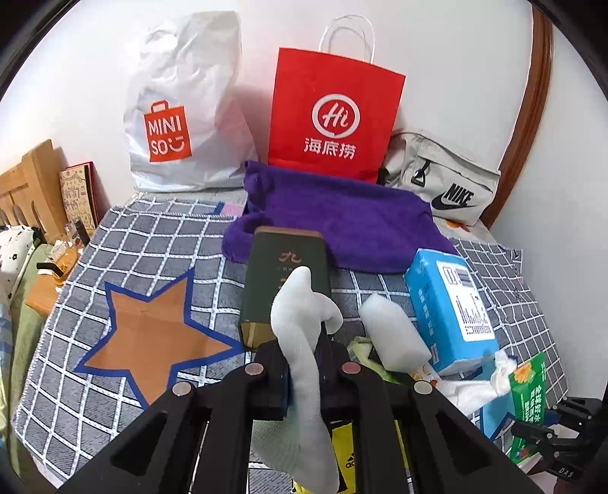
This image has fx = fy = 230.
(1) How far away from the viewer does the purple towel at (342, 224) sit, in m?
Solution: The depth is 0.376 meters.
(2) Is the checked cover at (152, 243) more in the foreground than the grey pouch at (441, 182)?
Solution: yes
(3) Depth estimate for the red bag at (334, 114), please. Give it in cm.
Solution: Around 34.7 centimeters.
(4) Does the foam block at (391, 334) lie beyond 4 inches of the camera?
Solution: yes
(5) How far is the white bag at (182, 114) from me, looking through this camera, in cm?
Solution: It's roughly 25.6 centimeters from the lens.
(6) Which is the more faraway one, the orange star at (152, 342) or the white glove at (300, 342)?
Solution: That would be the orange star.
